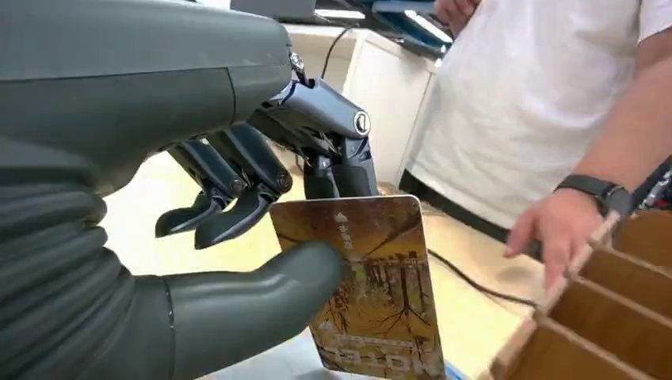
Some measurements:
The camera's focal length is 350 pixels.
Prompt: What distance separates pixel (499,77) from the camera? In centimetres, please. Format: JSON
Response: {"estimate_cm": 58.2}

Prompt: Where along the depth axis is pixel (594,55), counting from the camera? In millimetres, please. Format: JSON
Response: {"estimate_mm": 503}

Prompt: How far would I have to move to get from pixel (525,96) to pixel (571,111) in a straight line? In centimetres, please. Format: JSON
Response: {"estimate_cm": 7.1}

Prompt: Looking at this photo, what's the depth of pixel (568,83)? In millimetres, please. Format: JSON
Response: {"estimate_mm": 528}

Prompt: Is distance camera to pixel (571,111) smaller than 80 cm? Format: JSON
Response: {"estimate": true}

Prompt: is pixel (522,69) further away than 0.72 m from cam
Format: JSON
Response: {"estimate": false}

